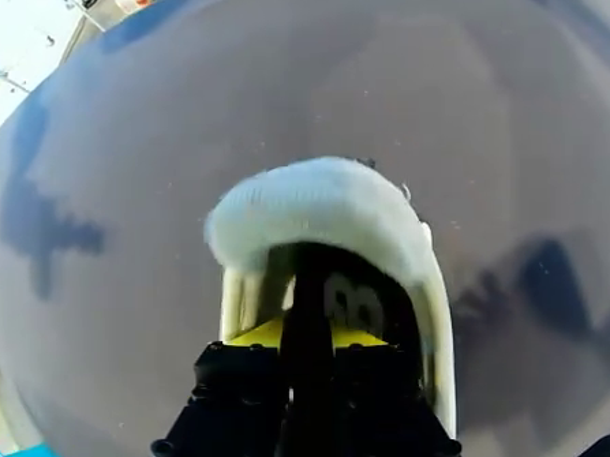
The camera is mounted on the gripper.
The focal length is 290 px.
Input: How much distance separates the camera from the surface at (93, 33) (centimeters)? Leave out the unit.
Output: 149.6
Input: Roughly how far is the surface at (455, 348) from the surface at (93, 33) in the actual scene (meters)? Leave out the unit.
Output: 2.847
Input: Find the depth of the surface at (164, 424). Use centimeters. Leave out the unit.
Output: 17.7
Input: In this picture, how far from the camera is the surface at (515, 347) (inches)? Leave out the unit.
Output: 5.4
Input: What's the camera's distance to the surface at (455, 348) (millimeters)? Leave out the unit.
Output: 145
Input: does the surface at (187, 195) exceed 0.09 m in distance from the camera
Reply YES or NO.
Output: YES
